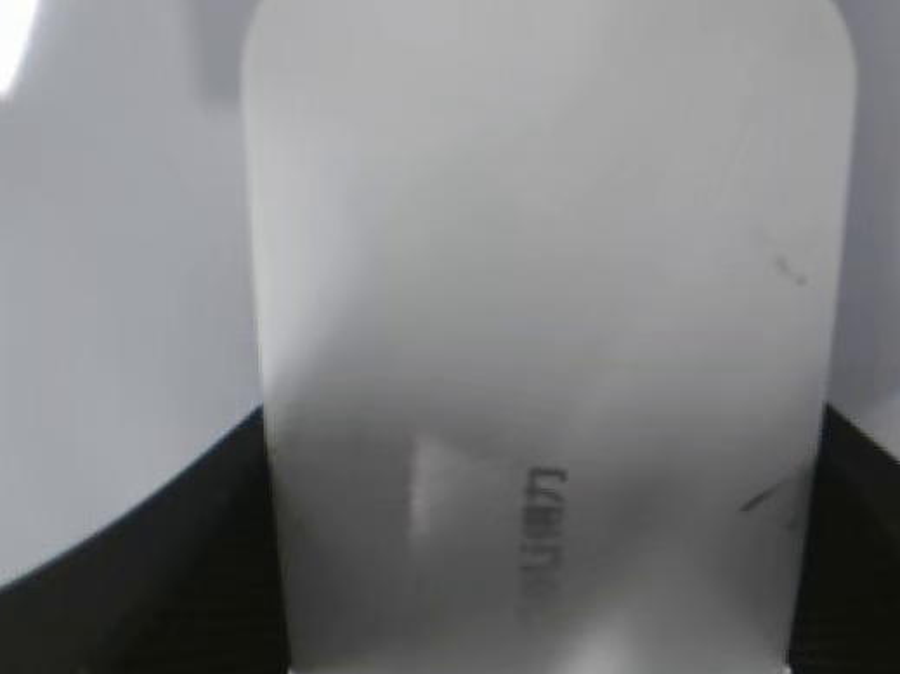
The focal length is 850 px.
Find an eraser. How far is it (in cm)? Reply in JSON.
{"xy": [550, 324], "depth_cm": 8.7}
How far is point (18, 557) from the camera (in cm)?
15.5
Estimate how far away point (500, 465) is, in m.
0.091
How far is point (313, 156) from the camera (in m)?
0.086
